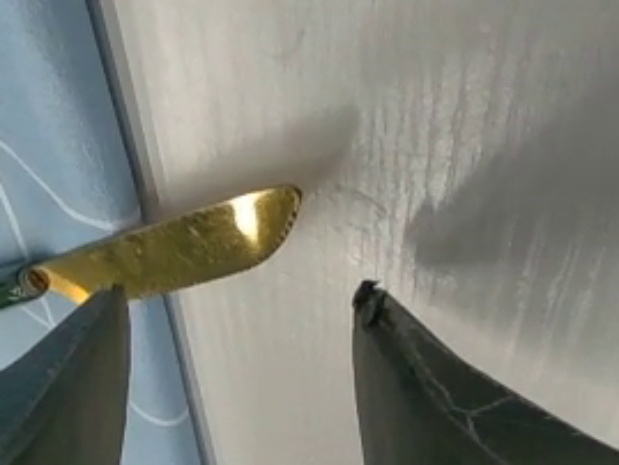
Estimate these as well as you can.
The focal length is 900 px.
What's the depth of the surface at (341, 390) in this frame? 0.196 metres or so.
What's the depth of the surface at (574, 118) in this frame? 0.112 metres or so.
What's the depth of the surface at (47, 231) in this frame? 0.216 metres or so.
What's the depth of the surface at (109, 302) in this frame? 0.133 metres or so.
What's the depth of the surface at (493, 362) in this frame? 0.157 metres or so.
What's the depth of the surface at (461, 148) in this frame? 0.126 metres or so.
